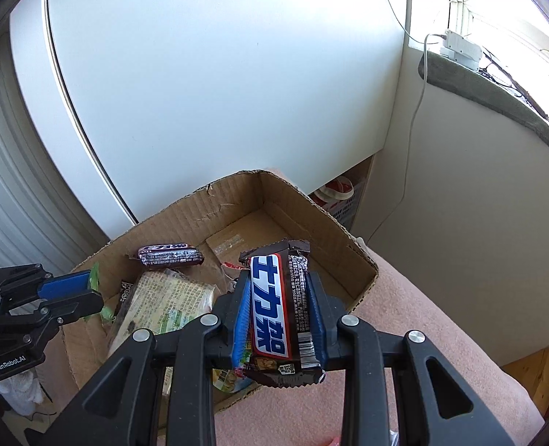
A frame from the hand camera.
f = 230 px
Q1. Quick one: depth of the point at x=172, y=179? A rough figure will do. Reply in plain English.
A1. The distance between the lens and the point at x=172, y=179 is 248mm.

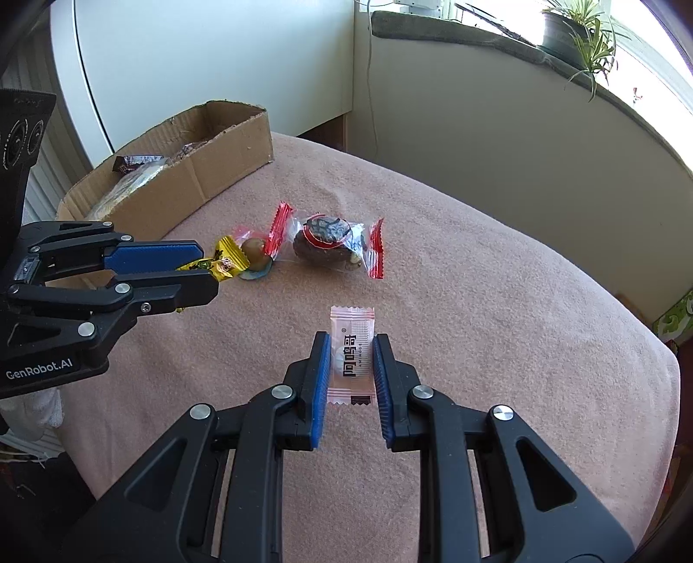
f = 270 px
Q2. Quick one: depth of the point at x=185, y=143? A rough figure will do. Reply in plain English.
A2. The distance between the lens and the point at x=185, y=143 is 304mm.

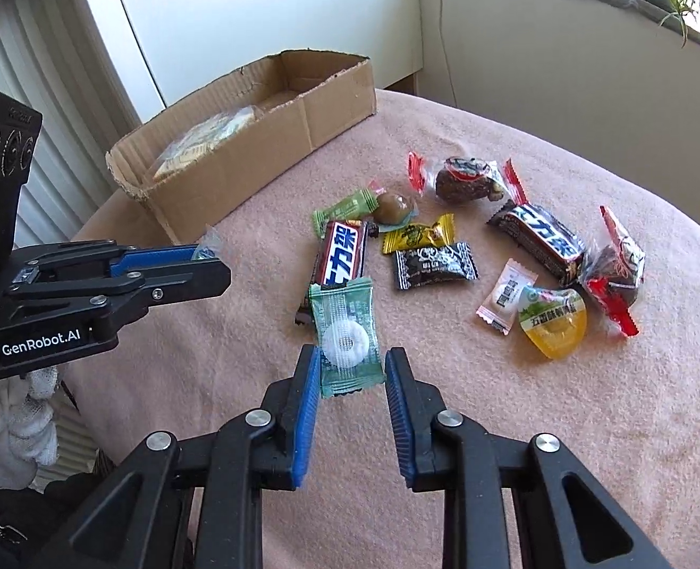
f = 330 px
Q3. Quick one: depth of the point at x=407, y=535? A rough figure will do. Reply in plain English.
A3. The distance between the lens and the point at x=407, y=535 is 114mm.

